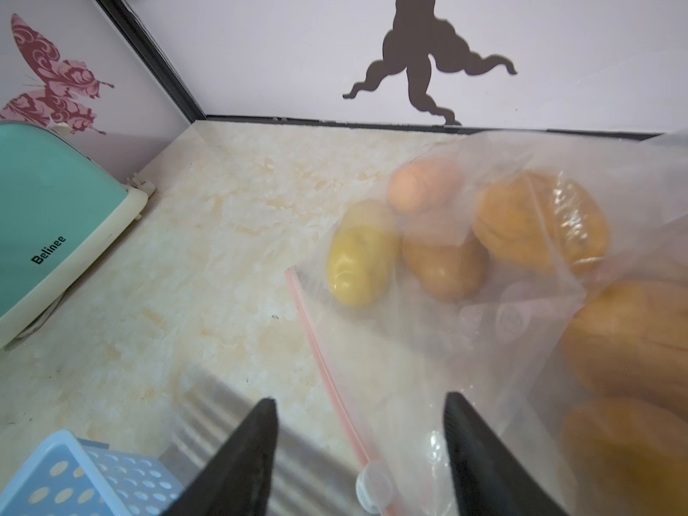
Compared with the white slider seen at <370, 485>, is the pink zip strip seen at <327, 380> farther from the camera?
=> yes
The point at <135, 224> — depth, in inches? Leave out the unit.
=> 20.4
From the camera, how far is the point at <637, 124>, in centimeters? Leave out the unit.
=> 29.2
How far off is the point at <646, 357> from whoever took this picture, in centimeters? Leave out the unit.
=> 12.4
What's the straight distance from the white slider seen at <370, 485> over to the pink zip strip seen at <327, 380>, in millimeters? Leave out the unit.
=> 76
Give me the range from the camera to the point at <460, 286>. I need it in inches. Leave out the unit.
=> 8.8
